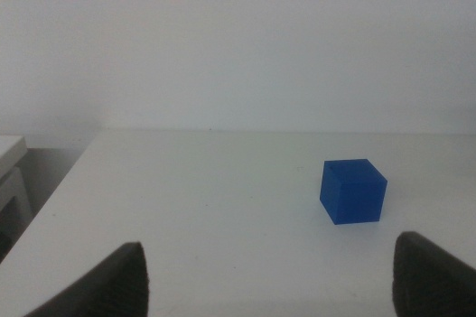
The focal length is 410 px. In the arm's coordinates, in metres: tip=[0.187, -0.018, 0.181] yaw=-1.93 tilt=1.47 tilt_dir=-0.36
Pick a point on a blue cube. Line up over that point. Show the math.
Blue cube: at (353, 191)
Spot straight below the gripper: below the picture
Offset right in the picture ≈ 0.098 m
Offset up in the picture ≈ 0.272 m
Picture right, in the arm's axes = (cos(yaw), sin(yaw)) = (cos(-1.93), sin(-1.93)) = (-0.352, -0.936)
Picture up, in the arm's axes = (-sin(yaw), cos(yaw)) = (0.936, -0.352)
Move = offset right × picture right + offset up × picture up = 0.098 × (-0.352, -0.936) + 0.272 × (0.936, -0.352) = (0.220, -0.187) m
Target = tip + move = (0.187, -0.018) + (0.220, -0.187) = (0.407, -0.205) m
Length of the move = √(0.220² + (-0.187)²) = 0.289 m
Lined up before moving (within 0.02 m)? 0.289 ≥ 0.02, so no
